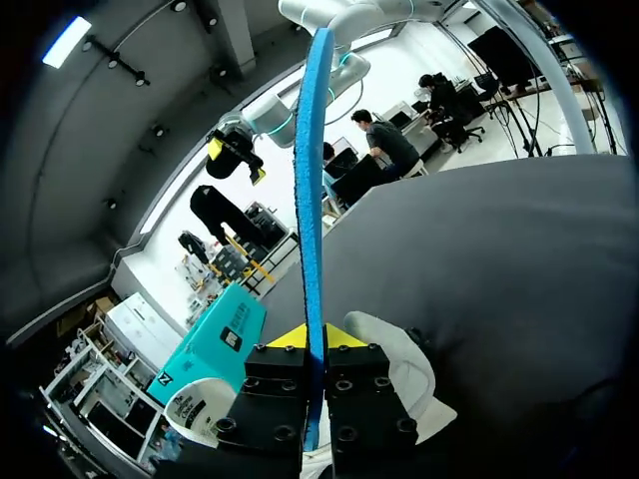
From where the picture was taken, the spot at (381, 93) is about 3.0m away.
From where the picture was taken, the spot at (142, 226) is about 2.5m away.
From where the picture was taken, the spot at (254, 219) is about 2.7m away.
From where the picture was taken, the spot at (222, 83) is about 2.3m away.
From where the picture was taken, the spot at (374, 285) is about 0.3m away.
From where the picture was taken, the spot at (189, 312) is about 2.9m away.
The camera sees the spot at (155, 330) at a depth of 2.2m.
